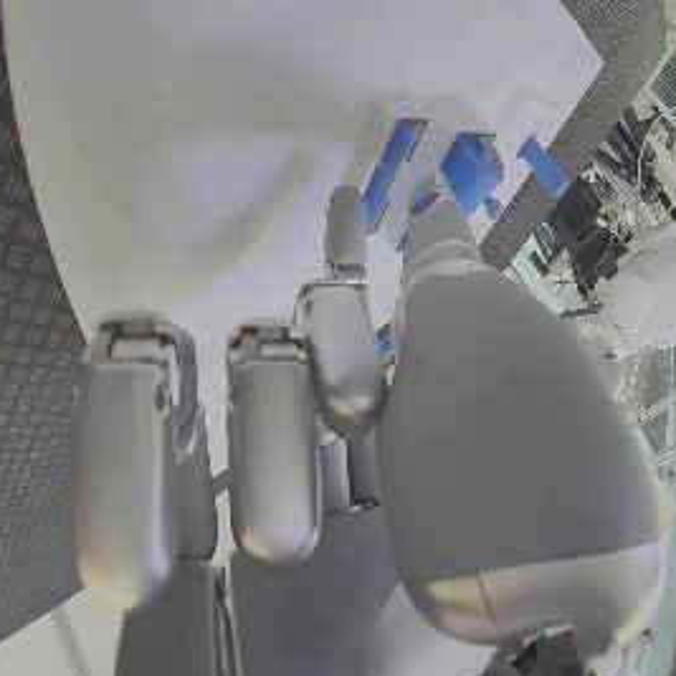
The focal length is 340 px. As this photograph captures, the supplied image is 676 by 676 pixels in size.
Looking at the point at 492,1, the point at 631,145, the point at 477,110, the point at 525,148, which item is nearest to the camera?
the point at 492,1

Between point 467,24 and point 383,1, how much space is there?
0.048m

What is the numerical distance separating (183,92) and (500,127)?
18.9 cm

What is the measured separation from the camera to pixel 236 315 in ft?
0.542

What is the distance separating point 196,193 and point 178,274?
30mm

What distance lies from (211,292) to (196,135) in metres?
0.063

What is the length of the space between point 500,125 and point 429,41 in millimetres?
103

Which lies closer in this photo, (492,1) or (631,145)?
(492,1)

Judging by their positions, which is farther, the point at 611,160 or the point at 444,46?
the point at 611,160

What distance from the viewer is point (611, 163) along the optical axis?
55.2 centimetres

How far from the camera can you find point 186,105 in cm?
7.8

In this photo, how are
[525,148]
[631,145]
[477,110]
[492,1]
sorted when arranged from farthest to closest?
1. [631,145]
2. [525,148]
3. [477,110]
4. [492,1]

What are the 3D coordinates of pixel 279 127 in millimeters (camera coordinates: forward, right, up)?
(102, -20, 53)

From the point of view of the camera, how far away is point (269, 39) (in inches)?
3.05

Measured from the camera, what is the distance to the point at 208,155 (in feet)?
0.309

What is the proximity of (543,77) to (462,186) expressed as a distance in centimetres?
11.8

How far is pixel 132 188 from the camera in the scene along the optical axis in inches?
3.37

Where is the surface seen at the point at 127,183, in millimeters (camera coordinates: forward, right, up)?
(84, -60, 32)

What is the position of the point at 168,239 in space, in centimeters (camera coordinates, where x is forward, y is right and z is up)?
(10.7, -5.8, 2.5)

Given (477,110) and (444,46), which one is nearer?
(444,46)

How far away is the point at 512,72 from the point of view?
5.81 inches

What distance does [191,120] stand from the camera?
0.270 feet

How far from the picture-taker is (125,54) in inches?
2.36
